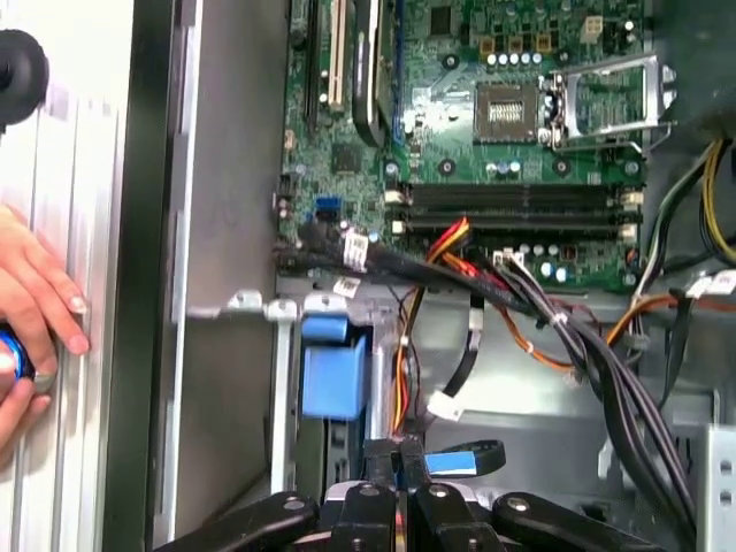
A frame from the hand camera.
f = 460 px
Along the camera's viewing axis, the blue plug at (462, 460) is 15.6 centimeters out.
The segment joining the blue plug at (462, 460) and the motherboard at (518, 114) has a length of 23.7 centimeters.
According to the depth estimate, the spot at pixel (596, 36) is 29.0 centimeters from the camera.
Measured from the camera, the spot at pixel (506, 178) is 30.5 centimeters away.
